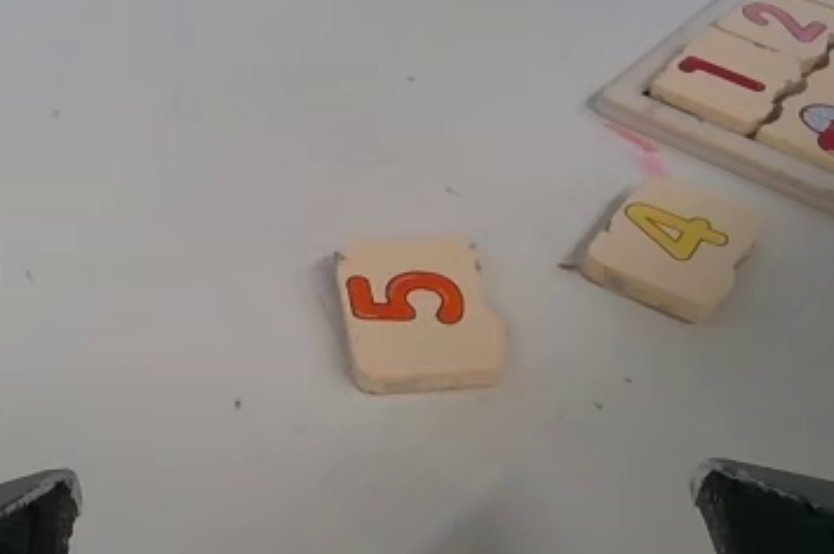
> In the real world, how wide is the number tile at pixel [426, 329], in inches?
1.1 in wide.
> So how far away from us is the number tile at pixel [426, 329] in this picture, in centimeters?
Roughly 16.5 cm from the viewpoint.
